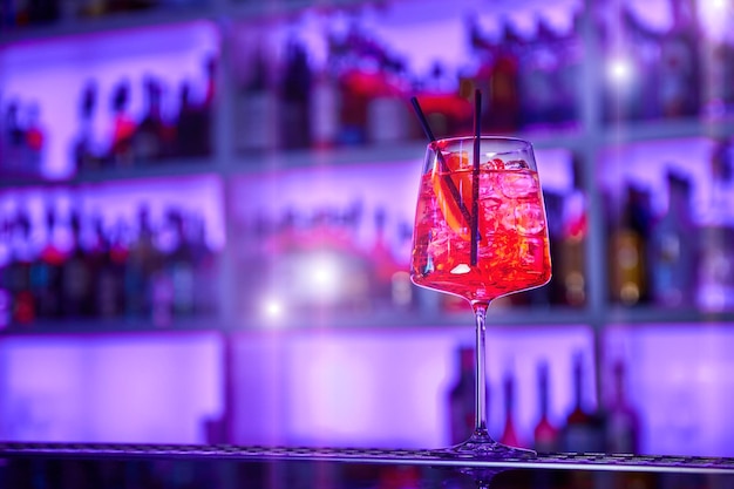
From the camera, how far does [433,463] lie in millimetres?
719

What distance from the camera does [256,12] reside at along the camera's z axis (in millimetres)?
2398

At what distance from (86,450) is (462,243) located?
14.1 inches

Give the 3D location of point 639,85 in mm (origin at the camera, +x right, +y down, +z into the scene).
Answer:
(587, -344, 2133)

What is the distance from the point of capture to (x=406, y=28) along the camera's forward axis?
247 cm

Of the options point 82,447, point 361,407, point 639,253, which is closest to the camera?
point 82,447

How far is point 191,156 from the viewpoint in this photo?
251 centimetres

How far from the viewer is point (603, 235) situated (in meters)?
2.08

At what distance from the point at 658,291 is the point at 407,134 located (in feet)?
2.19

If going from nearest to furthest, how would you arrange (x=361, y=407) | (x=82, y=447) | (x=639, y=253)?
1. (x=82, y=447)
2. (x=639, y=253)
3. (x=361, y=407)

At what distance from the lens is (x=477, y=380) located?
2.56 ft

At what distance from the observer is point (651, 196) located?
2.24m

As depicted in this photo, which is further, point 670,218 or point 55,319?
point 55,319

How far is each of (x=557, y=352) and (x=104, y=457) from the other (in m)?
1.65

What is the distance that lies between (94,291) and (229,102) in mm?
645

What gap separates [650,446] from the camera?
2.15 metres

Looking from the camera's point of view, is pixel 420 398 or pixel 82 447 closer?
pixel 82 447

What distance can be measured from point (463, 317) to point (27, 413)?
4.67 ft

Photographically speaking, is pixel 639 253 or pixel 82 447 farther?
pixel 639 253

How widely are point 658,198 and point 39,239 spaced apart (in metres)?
1.73

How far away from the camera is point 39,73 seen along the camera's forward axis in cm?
294

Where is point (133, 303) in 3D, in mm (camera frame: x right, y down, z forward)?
(-606, 152, 2564)

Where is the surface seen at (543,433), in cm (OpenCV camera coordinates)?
(39, 41, 216)
